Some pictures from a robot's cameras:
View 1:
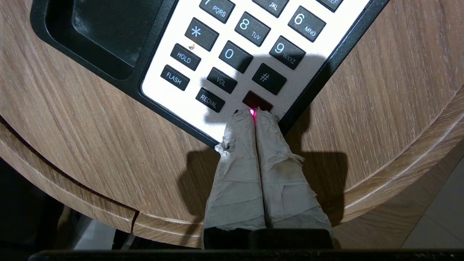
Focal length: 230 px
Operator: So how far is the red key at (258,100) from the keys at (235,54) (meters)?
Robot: 0.026
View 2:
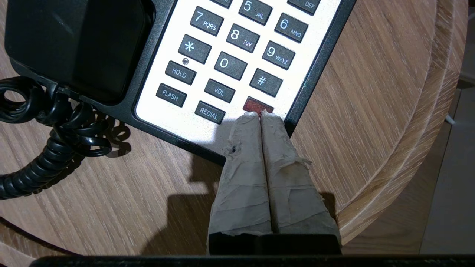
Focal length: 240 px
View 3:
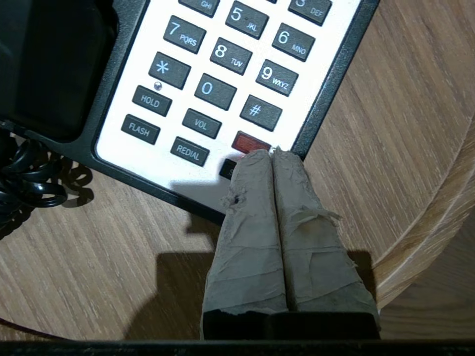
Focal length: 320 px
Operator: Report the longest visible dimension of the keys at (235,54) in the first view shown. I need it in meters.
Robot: 0.015
